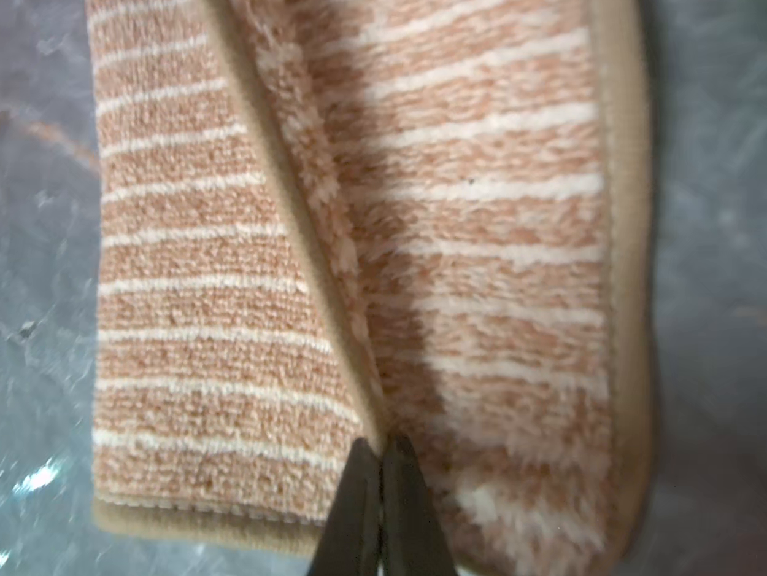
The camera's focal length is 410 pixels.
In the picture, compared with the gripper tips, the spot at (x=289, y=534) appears lower.
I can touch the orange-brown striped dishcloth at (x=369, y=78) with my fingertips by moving 0.3 cm left, 7.4 cm up and 3.8 cm forward.
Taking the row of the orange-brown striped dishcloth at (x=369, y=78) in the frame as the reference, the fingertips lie below it.
